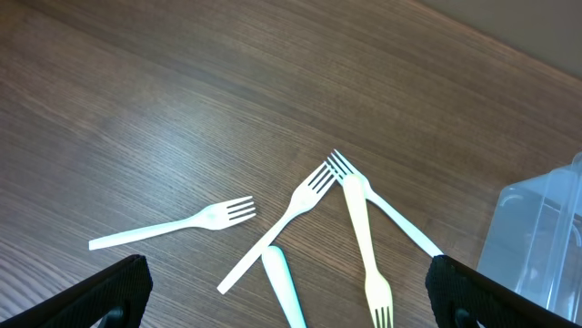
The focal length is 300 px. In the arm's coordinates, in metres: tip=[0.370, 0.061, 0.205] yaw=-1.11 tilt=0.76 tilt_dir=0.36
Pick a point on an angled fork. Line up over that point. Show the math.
Angled fork: pixel (219, 217)
Going straight down, the gripper lands at: (270, 259)
Error right in the image ≈ -0.053 m
Error up in the image ≈ 0.041 m
Image right, in the arm's axes = (cos(yaw), sin(yaw)) = (cos(-1.11), sin(-1.11)) = (0.445, -0.896)
Image up, in the arm's axes = (-sin(yaw), cos(yaw)) = (0.896, 0.445)
Move = error right * image right + error up * image up = -0.053 * (0.445, -0.896) + 0.041 * (0.896, 0.445) = (0.013, 0.066) m
Target = tip + move = (0.370, 0.061) + (0.013, 0.066) = (0.383, 0.127) m
Length of the move = sqrt(0.013^2 + 0.066^2) = 0.067 m
Already lined up (within 0.02 m)? 0.067 >= 0.02, so no
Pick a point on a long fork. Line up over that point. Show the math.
Long fork: pixel (312, 189)
Going straight down, the gripper lands at: (270, 259)
Error right in the image ≈ 0.044 m
Error up in the image ≈ 0.073 m
Image right, in the arm's axes = (cos(yaw), sin(yaw)) = (cos(-1.11), sin(-1.11)) = (0.445, -0.896)
Image up, in the arm's axes = (-sin(yaw), cos(yaw)) = (0.896, 0.445)
Move = error right * image right + error up * image up = 0.044 * (0.445, -0.896) + 0.073 * (0.896, 0.445) = (0.085, -0.007) m
Target = tip + move = (0.370, 0.061) + (0.085, -0.007) = (0.455, 0.054) m
Length of the move = sqrt(0.085^2 + (-0.007)^2) = 0.085 m
Already lined up (within 0.02 m)? 0.085 >= 0.02, so no
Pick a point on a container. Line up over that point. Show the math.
Container: pixel (530, 260)
Going straight down, the gripper lands at: (270, 259)
Error right in the image ≈ 0.231 m
Error up in the image ≈ 0.000 m
Image right, in the arm's axes = (cos(yaw), sin(yaw)) = (cos(-1.11), sin(-1.11)) = (0.445, -0.896)
Image up, in the arm's axes = (-sin(yaw), cos(yaw)) = (0.896, 0.445)
Move = error right * image right + error up * image up = 0.231 * (0.445, -0.896) + 0.000 * (0.896, 0.445) = (0.103, -0.207) m
Target = tip + move = (0.370, 0.061) + (0.103, -0.207) = (0.473, -0.146) m
Length of the move = sqrt(0.103^2 + (-0.207)^2) = 0.231 m
Already lined up (within 0.02 m)? 0.231 >= 0.02, so no
